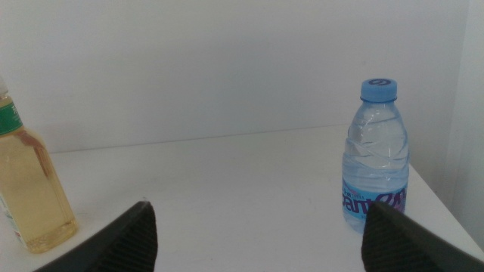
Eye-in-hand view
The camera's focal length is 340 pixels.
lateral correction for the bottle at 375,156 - right
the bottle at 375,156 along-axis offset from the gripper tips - 21 cm
